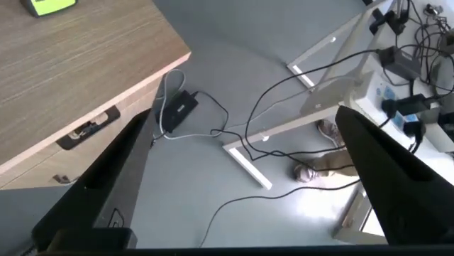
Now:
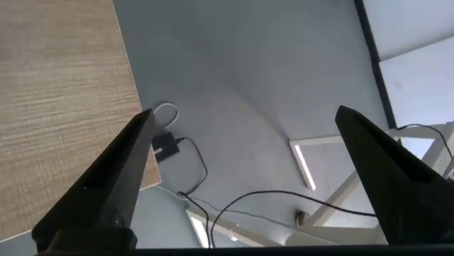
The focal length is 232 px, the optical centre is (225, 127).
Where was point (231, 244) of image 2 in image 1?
[270, 163]
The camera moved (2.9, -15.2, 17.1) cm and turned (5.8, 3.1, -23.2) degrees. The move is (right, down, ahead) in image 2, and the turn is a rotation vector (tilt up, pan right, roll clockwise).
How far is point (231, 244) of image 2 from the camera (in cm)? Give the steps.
In image 1: (270, 163)
Lens distortion: small
Without the rotation = (270, 163) rotated by (-5.8, -3.1, 23.2) degrees = (236, 199)
Disparity in y = 199 - 244 = -45 px
Pixels from centre = 199 - 127 = 72 px
Depth = (focal length · move down - pixels from centre · move ahead) / disparity = (232 · (-15.2) - 72 · 17.1) / (-45) = (-3526.4 - 1231.2) / (-45) = -4757.6 / (-45) = 105.7 cm
